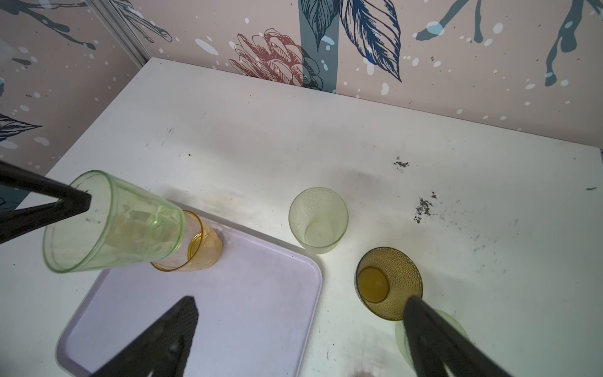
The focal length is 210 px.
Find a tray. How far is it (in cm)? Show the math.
Position in the image: (256, 293)
Edge pixels: (85, 297), (318, 297)
Span in pixels = 318 - 85 = 233 px
Real span ≈ 40.6 cm
Distance from the camera = focal length × real span / span in pixels = 210 × 40.6 / 233 = 36.6 cm
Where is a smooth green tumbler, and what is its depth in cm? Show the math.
Position in the image: (130, 226)
Edge pixels: (107, 173), (116, 266)
Span in pixels = √((116 - 107)² + (266 - 173)²) = 93 px
Real span ≈ 7.0 cm
Distance from the camera = focal length × real span / span in pixels = 210 × 7.0 / 93 = 15.8 cm
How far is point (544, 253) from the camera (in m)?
0.334
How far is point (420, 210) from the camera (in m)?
0.382
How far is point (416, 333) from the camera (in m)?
0.084
